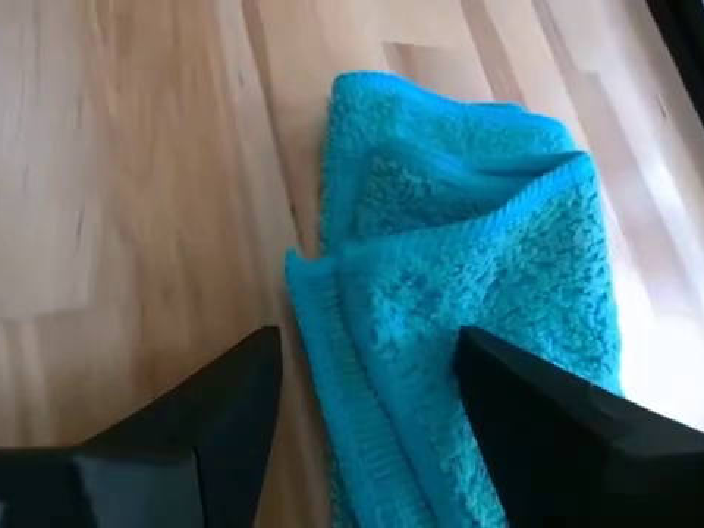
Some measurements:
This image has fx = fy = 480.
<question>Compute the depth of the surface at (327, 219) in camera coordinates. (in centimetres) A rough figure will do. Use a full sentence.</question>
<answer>Seen from the camera, the surface at (327, 219) lies at a depth of 12 cm.</answer>
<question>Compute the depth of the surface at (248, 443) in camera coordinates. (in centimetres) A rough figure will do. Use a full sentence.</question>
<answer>Seen from the camera, the surface at (248, 443) lies at a depth of 8 cm.</answer>
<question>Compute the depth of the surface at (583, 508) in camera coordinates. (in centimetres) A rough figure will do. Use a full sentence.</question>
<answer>Seen from the camera, the surface at (583, 508) lies at a depth of 6 cm.</answer>
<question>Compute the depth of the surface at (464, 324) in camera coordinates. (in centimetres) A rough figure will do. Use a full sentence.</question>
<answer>Seen from the camera, the surface at (464, 324) lies at a depth of 11 cm.</answer>
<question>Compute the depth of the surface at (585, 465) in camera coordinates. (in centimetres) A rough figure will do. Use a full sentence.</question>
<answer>Seen from the camera, the surface at (585, 465) lies at a depth of 6 cm.</answer>
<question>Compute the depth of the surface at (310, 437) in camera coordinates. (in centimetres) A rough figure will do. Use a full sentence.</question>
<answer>Seen from the camera, the surface at (310, 437) lies at a depth of 11 cm.</answer>
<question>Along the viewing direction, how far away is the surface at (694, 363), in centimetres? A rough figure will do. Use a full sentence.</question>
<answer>The estimated depth of the surface at (694, 363) from the camera is 18 cm.</answer>
